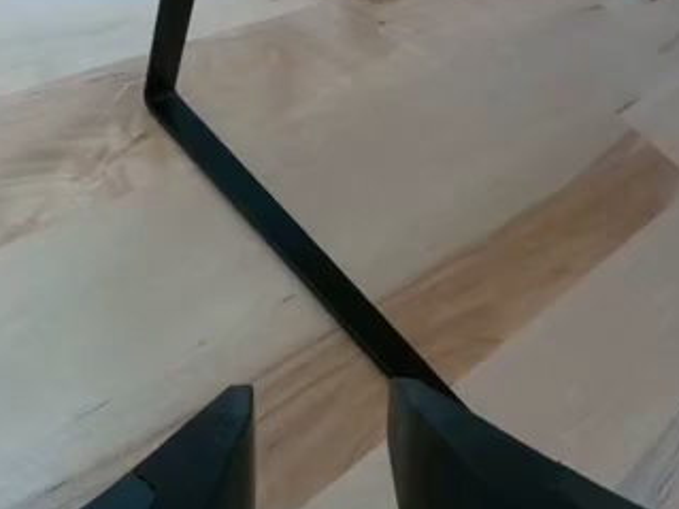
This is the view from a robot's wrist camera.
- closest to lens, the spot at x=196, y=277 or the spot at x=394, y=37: spot at x=196, y=277
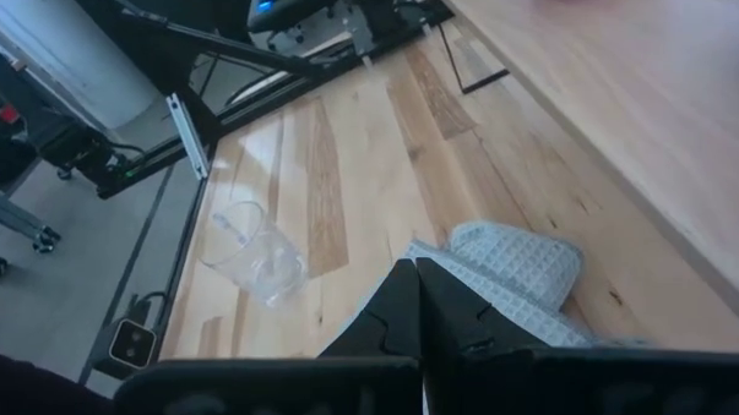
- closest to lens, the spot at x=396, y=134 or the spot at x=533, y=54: spot at x=533, y=54
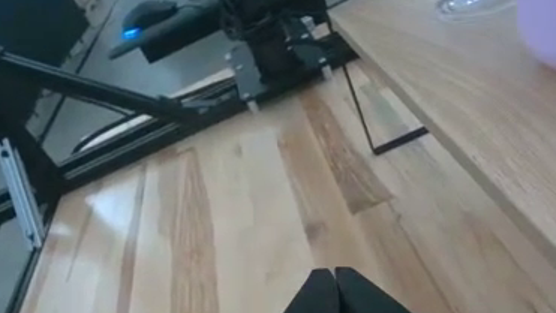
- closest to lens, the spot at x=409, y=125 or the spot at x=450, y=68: spot at x=450, y=68
